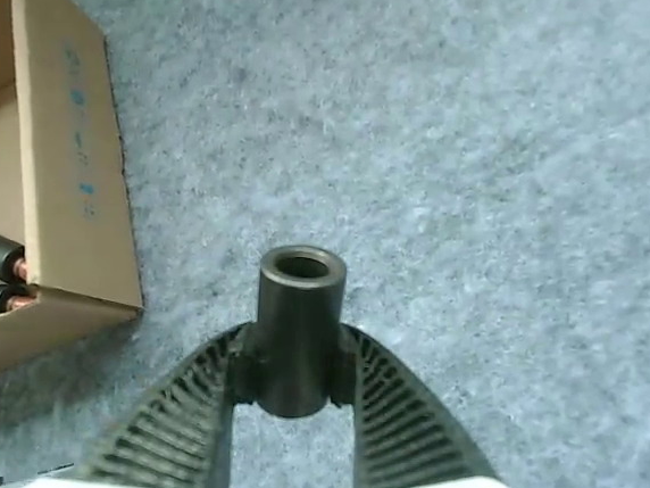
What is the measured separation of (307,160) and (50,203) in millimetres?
92

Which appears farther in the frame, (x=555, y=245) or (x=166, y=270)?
(x=166, y=270)

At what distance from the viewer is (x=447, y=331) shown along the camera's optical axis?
0.545ft

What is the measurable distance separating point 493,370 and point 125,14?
0.24 meters

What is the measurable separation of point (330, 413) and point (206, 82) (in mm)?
151

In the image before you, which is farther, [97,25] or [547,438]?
[97,25]

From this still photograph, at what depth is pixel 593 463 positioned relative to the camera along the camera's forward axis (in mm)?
145

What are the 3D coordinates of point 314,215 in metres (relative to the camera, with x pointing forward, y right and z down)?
(0.193, -0.004, -0.011)

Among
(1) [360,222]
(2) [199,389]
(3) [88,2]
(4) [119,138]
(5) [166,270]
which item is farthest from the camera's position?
(3) [88,2]

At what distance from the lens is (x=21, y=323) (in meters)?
0.18

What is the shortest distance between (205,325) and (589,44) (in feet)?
0.56

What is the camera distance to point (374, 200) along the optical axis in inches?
7.33

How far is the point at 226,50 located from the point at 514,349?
172 millimetres

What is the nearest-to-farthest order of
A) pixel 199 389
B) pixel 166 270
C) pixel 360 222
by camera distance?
pixel 199 389
pixel 360 222
pixel 166 270

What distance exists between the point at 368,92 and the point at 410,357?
10.1cm

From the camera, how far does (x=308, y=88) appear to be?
20.9cm

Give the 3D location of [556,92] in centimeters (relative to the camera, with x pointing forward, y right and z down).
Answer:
(17.4, 7.8, -5.1)

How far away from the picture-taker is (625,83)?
0.17 meters

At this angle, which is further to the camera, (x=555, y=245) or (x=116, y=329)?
(x=116, y=329)

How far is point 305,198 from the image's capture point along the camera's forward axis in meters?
0.20

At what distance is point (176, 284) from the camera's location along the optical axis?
0.21 metres

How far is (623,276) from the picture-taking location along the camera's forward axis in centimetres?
15.4

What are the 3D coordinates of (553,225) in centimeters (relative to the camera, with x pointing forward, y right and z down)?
(16.4, 7.3, -0.6)
